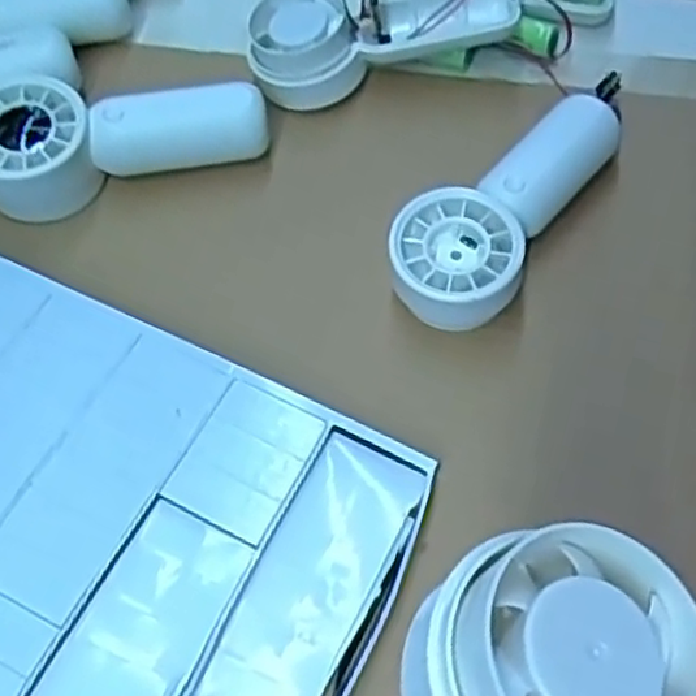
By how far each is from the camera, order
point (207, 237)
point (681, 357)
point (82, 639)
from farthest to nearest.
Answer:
point (207, 237) > point (681, 357) > point (82, 639)

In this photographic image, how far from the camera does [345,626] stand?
0.917 feet

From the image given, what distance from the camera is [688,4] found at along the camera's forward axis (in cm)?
39.7

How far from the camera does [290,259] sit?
362 millimetres

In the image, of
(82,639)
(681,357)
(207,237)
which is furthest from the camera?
(207,237)

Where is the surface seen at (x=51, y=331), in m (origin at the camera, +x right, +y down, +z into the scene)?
(-0.101, -0.006, 0.321)

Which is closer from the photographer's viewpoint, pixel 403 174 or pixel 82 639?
pixel 82 639

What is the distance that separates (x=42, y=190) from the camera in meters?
0.346

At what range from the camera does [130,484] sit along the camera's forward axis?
293 mm

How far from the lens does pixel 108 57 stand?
0.410 metres

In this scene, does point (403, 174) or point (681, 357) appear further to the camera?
point (403, 174)

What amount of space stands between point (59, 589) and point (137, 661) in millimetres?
31

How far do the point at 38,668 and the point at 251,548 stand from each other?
0.067 metres

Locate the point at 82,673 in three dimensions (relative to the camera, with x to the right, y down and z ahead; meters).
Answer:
(-0.076, 0.094, 0.273)

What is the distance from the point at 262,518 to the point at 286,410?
0.120 feet

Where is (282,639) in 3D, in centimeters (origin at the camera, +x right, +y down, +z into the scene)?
(-1.9, 8.7, 27.8)

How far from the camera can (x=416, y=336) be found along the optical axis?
1.109 feet

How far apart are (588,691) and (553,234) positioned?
229 millimetres

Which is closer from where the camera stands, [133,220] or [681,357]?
[681,357]

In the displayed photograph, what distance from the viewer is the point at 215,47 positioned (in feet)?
1.331

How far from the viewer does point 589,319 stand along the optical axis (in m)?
0.327

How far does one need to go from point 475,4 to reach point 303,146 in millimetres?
93

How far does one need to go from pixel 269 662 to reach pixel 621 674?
15.6 cm
